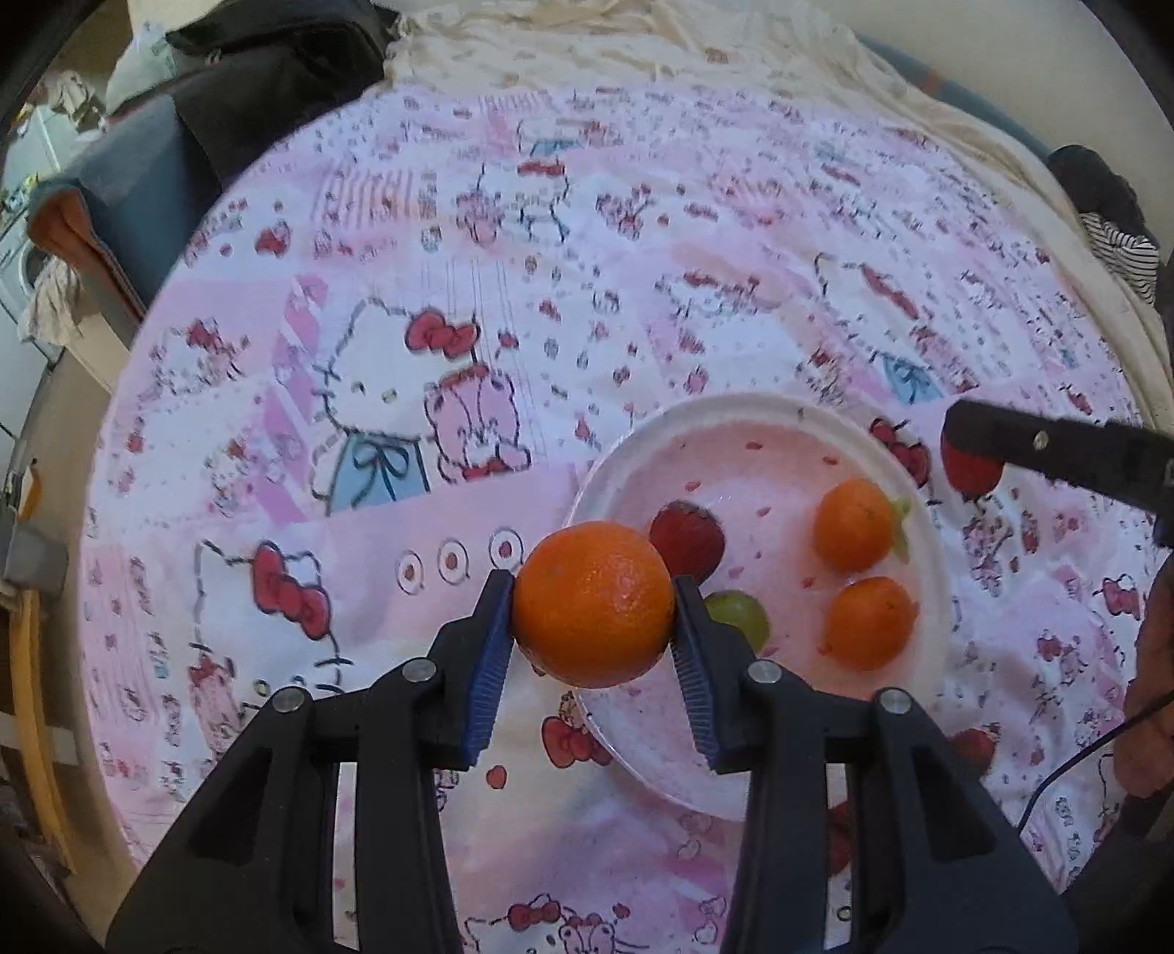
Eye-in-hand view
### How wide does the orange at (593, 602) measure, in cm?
3.8 centimetres, roughly.

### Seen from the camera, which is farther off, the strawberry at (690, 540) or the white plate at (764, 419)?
The white plate is the more distant one.

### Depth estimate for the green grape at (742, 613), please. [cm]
16.6 centimetres, roughly.

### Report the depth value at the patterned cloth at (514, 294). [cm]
I'd estimate 25.0 centimetres.

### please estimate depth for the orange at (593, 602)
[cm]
It's 9.5 centimetres away.

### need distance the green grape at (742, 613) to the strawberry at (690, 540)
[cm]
That's roughly 3.7 centimetres.

